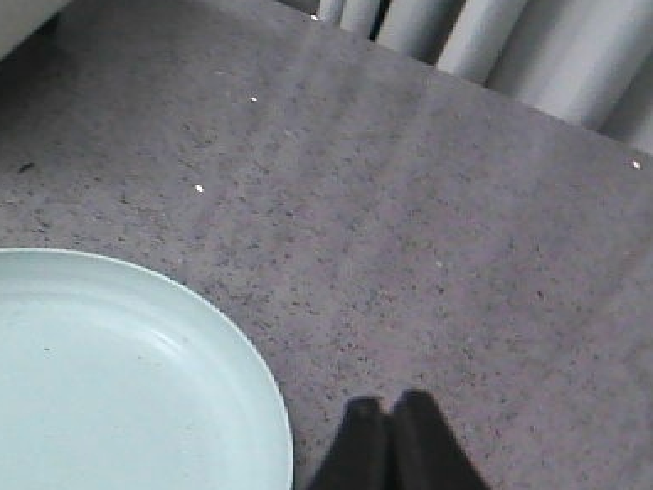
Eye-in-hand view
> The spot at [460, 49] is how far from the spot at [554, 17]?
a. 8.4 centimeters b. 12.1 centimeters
a
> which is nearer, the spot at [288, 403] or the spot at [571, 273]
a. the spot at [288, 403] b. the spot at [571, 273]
a
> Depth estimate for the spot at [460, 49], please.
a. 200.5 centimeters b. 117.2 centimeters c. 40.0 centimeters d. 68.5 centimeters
d
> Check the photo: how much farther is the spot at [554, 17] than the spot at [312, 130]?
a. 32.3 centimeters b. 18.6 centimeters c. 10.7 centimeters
c
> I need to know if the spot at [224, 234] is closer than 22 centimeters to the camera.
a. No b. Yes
a
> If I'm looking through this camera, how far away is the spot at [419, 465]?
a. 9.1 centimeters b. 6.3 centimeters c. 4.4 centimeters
a
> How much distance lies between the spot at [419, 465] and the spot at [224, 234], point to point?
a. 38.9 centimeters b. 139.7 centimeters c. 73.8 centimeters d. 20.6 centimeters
a
